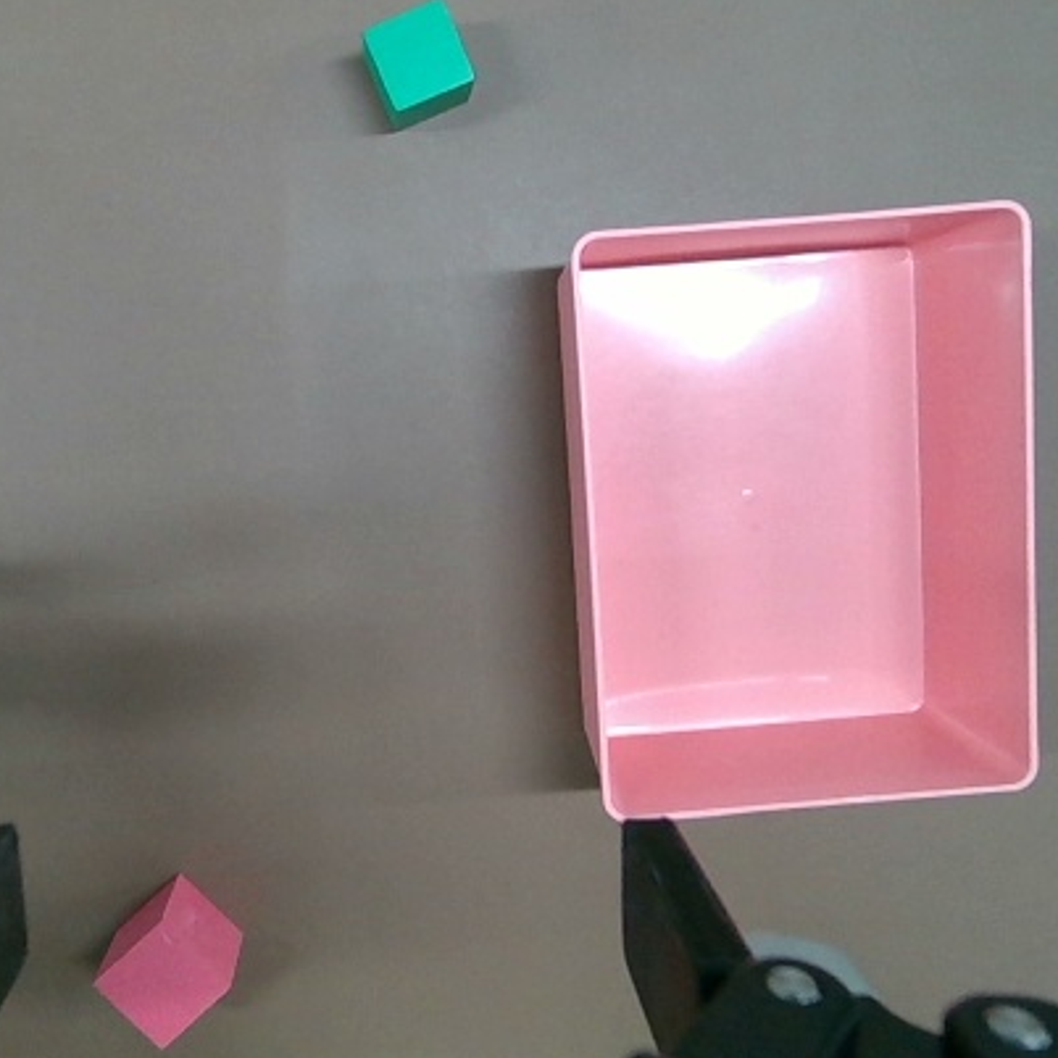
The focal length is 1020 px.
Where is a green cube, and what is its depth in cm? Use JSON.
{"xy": [417, 53], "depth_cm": 57.3}
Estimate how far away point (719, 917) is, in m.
0.119
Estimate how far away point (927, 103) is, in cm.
61.4
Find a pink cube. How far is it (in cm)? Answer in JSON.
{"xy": [169, 961], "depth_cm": 60.4}
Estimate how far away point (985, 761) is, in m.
0.578
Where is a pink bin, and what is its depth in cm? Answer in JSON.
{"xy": [801, 393], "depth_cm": 63.0}
